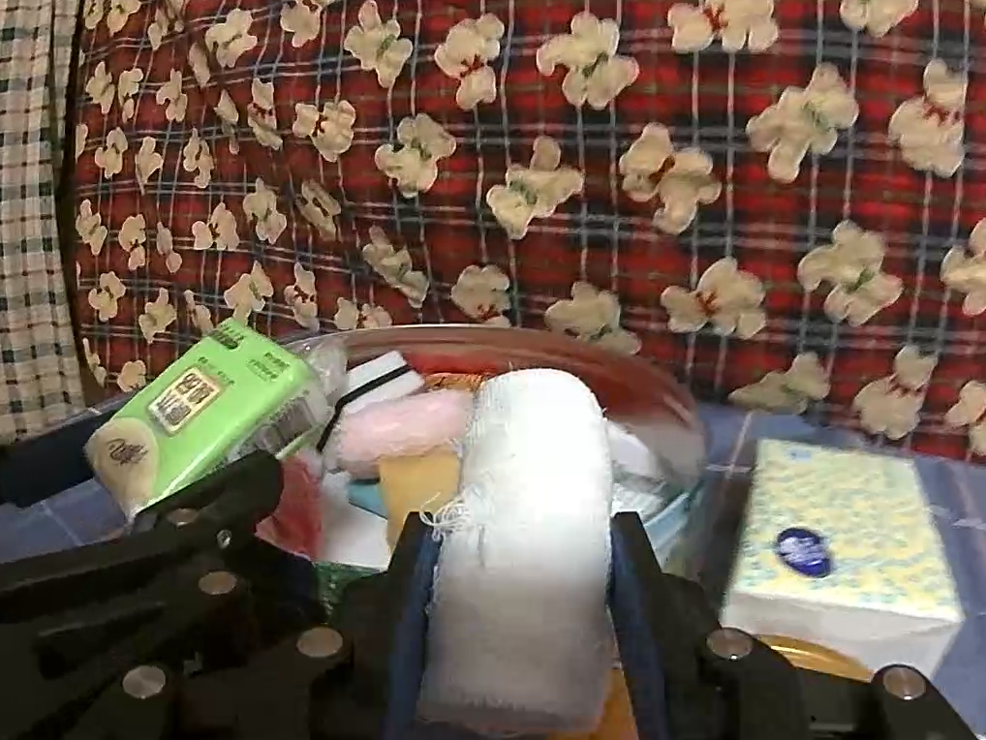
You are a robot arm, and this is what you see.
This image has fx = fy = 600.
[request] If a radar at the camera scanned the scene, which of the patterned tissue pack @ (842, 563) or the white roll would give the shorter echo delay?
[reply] the white roll
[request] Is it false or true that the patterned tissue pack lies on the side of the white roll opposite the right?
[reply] false
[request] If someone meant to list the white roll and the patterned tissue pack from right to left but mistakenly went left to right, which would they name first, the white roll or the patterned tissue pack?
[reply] the white roll
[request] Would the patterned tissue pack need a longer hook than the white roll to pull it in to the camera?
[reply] yes
